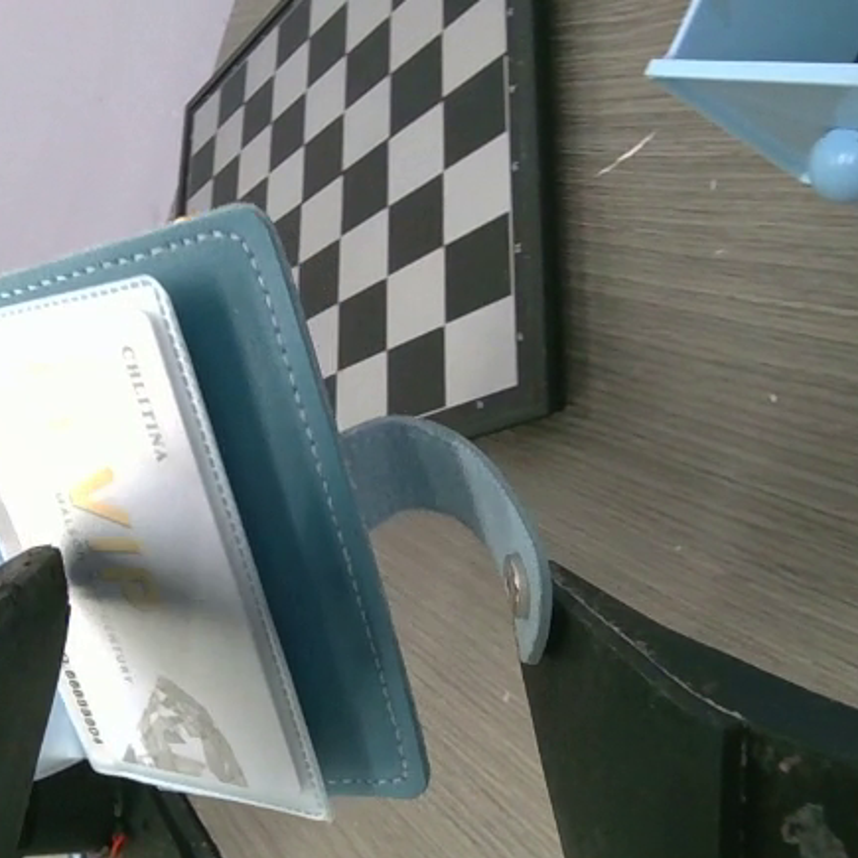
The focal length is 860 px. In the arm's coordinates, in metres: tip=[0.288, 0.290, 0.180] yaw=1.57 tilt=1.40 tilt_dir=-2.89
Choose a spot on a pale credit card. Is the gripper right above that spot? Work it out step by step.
Pale credit card: pixel (66, 383)
Where the gripper would land: (288, 572)
Offset right in the image ≈ -0.001 m
Offset up in the image ≈ 0.024 m
Image right, in the arm's axes = (cos(yaw), sin(yaw)) = (cos(1.57), sin(1.57)) = (0.001, 1.000)
Image up, in the arm's axes = (-sin(yaw), cos(yaw)) = (-1.000, 0.001)
Move = offset right · image right + offset up · image up = -0.001 · (0.001, 1.000) + 0.024 · (-1.000, 0.001) = (-0.024, -0.001) m
Goal = tip + move = (0.288, 0.290) + (-0.024, -0.001) = (0.264, 0.289) m
Length of the move = √((-0.024)² + (-0.001)²) = 0.024 m
Lined up (within 0.02 m)? 0.024 ≥ 0.02, so no
